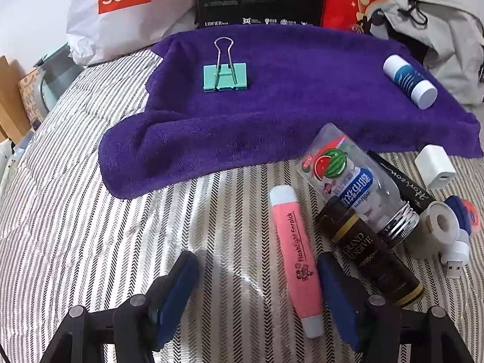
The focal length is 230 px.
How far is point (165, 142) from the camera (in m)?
0.12
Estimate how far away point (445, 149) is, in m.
0.17
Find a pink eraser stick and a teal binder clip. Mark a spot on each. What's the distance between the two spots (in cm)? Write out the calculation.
Pink eraser stick: pixel (302, 279), depth ≈ 10.7 cm
Teal binder clip: pixel (221, 76), depth ≈ 19.3 cm
Gap across the image ≈ 16.7 cm
Depth gap = 19.3 - 10.7 = 8.6 cm
Straight-line distance = sqrt(gap across the image^2 + depth gap^2) = sqrt(16.7^2 + 8.6^2) = 18.8 cm
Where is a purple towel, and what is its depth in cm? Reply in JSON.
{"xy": [311, 76], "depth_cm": 21.7}
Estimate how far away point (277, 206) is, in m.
0.13
